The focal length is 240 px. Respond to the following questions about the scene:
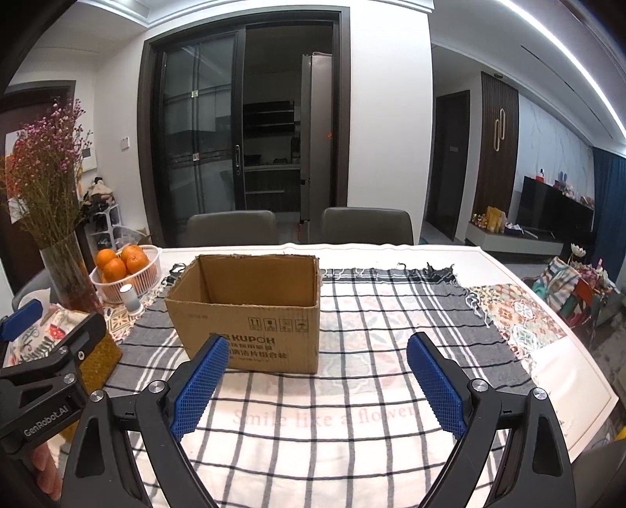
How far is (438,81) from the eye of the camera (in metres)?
2.48

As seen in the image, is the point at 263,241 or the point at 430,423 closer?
the point at 430,423

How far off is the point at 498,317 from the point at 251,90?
12.610 feet

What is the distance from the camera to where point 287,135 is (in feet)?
10.66

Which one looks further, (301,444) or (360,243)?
(360,243)

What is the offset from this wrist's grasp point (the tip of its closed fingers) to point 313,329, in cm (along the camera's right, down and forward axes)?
(-0.5, 4.5, 19.0)

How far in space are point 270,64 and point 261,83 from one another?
0.37m

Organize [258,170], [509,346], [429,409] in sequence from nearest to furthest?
[429,409]
[509,346]
[258,170]

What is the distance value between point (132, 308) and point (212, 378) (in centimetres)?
56.5

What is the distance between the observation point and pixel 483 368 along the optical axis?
1.168 ft

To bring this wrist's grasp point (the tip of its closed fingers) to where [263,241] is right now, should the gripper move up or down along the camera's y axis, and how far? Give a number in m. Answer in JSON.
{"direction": "up", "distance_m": 0.137}

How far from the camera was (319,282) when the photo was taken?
1.155ft

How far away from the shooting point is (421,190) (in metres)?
1.57

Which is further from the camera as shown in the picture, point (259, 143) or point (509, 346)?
point (259, 143)

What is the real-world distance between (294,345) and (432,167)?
3.90 m

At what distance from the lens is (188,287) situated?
1.260ft

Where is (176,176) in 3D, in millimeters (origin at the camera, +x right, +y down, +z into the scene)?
(-1084, -721, 1536)

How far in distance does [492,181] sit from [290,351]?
3.07m

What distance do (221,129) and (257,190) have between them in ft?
6.42

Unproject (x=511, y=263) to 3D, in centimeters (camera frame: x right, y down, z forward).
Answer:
(239.6, -7.4, 224.6)

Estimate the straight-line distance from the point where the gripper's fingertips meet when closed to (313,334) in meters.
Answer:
0.20

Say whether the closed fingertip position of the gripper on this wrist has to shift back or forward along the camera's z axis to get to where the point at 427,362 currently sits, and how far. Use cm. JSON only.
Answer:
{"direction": "back", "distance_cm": 4.2}

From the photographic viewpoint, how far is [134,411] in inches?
2.09

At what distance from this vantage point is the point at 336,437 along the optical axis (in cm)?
27.6

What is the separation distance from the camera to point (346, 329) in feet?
1.57

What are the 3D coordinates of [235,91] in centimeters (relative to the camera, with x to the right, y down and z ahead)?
(-55.7, -121.9, 125.4)

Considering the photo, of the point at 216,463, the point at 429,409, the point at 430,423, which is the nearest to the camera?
the point at 216,463
